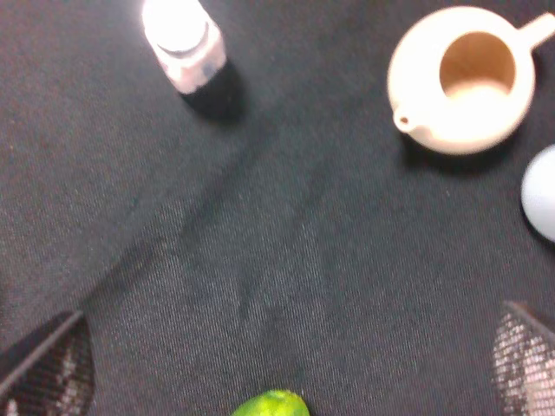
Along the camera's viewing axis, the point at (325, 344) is 36.5 cm out.
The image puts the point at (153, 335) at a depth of 35.7 cm.
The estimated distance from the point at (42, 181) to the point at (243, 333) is 16.8 cm.
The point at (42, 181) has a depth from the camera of 34.8 cm.
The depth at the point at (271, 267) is 36.1 cm.
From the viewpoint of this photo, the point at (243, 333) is 36.1 cm away.
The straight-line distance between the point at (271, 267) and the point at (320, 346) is 6.5 cm.
